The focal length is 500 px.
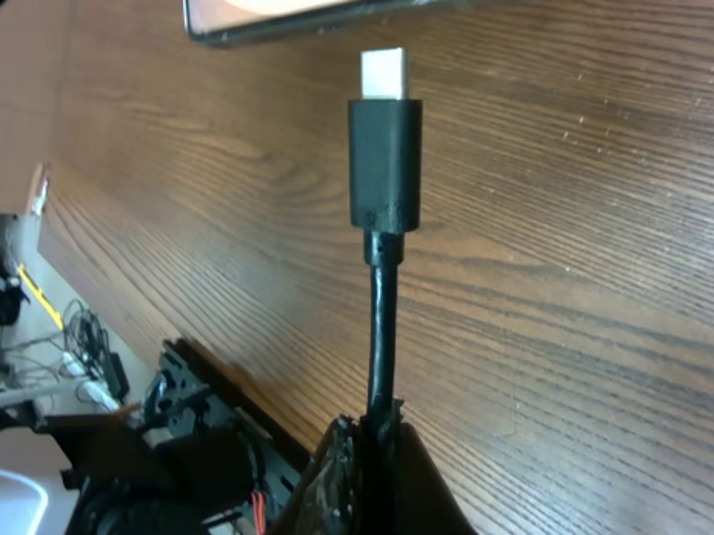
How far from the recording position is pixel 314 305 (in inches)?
15.20

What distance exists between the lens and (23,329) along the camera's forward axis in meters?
3.406

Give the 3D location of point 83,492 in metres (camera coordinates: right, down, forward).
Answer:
(-0.143, 0.119, 0.270)

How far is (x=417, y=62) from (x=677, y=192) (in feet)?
0.587

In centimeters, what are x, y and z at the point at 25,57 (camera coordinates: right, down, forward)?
(-43.3, -27.5, 67.1)

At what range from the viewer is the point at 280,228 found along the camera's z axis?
412 millimetres

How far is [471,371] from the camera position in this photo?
0.984ft

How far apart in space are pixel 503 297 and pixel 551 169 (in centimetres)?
7.7

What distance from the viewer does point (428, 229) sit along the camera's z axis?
0.320 metres

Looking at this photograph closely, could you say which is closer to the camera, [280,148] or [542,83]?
[542,83]

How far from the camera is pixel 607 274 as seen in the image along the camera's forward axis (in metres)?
0.250

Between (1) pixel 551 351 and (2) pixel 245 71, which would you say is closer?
(1) pixel 551 351

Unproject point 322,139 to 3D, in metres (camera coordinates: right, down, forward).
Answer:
(-0.025, -0.098, 0.381)

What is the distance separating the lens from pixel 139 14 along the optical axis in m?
0.565

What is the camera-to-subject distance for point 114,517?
0.282 metres

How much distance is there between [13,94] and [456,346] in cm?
69.1

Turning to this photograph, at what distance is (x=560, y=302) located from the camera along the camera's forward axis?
26.5 centimetres

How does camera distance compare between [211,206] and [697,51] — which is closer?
[697,51]

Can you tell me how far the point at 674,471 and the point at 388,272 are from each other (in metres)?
0.226

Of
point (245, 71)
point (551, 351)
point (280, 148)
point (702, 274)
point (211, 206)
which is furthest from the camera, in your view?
point (211, 206)

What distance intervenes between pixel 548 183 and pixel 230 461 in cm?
28.6

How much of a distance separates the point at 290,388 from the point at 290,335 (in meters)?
0.042

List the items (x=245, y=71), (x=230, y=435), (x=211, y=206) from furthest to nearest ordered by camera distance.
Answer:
(x=211, y=206) → (x=245, y=71) → (x=230, y=435)
